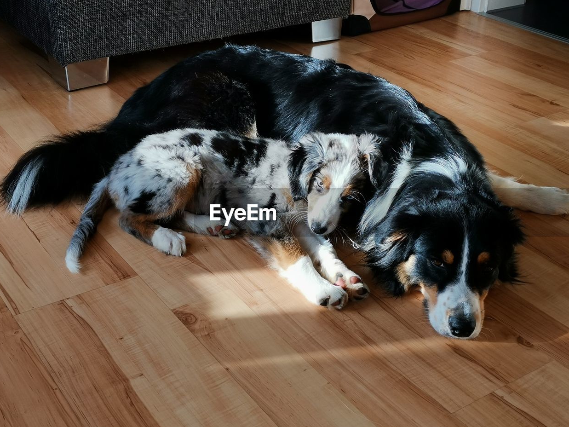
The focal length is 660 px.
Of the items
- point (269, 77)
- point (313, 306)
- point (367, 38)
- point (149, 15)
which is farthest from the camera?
point (367, 38)

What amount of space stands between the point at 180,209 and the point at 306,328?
66 centimetres

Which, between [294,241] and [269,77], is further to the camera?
[269,77]

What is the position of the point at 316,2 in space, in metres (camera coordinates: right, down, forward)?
(0.19, -1.23, 3.83)

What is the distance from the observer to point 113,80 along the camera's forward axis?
3.43 m

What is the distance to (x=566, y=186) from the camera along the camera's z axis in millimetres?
2564

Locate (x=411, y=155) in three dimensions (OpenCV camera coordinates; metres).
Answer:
(0.41, -0.19, 2.10)

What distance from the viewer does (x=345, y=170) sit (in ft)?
6.75

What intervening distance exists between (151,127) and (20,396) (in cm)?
127

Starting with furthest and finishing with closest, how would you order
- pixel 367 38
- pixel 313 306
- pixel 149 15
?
pixel 367 38 > pixel 149 15 > pixel 313 306

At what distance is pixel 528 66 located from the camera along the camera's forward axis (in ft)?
12.3

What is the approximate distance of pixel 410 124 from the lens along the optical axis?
2.22 meters

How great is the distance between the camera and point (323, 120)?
8.16ft

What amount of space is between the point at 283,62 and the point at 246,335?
4.38 ft

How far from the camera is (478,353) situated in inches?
69.7

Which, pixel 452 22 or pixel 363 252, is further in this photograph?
pixel 452 22

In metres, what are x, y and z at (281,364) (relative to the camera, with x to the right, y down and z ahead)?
(-0.01, 0.39, 1.70)

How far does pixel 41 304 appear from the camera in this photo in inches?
74.1

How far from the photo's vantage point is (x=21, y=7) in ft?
10.9

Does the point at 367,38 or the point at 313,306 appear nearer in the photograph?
the point at 313,306

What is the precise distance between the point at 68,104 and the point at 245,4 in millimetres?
1116

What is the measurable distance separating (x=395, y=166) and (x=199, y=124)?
876 millimetres

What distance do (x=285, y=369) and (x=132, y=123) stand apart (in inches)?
52.7
